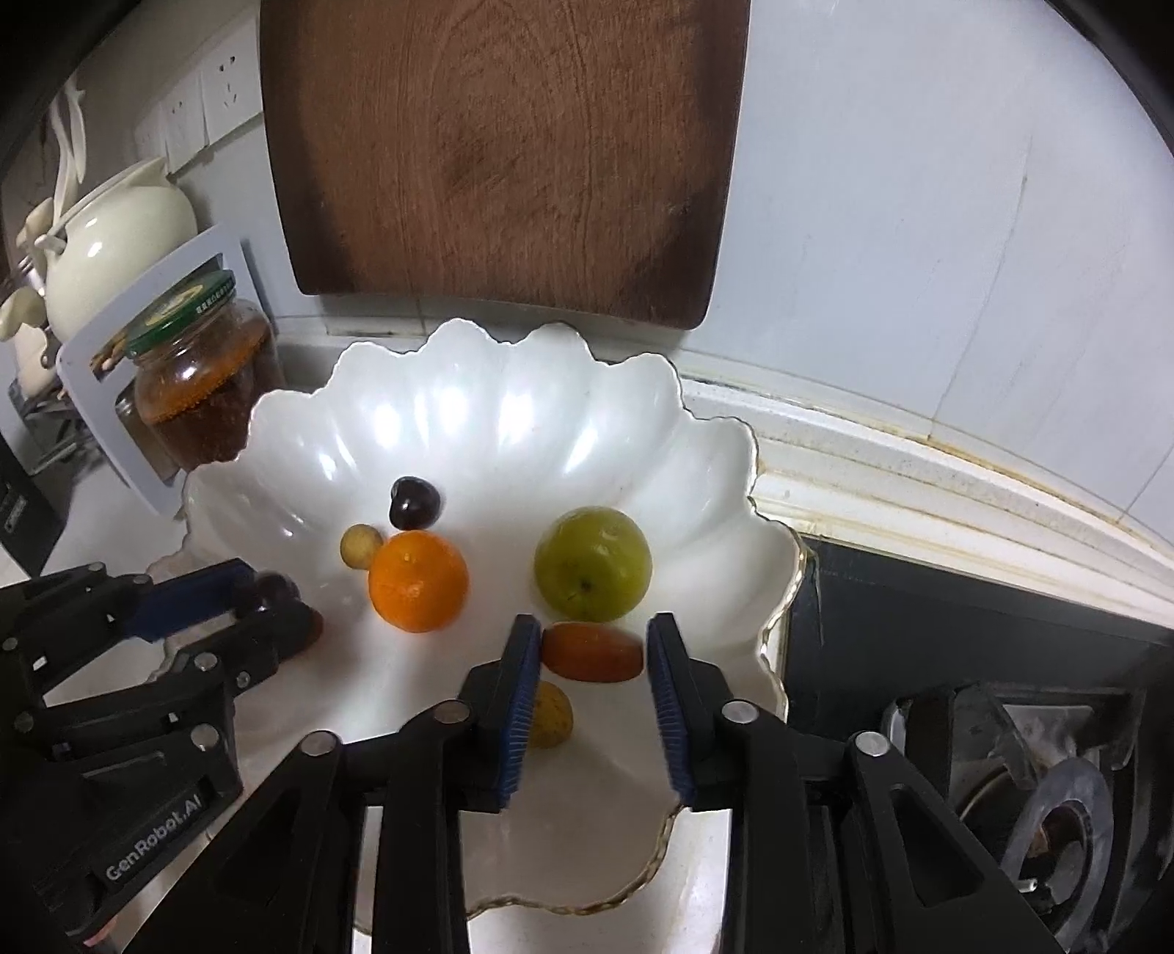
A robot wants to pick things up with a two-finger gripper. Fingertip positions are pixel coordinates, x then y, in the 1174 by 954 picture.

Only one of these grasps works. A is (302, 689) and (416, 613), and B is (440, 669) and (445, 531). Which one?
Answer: B

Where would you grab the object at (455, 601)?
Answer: [[365, 633], [486, 559]]

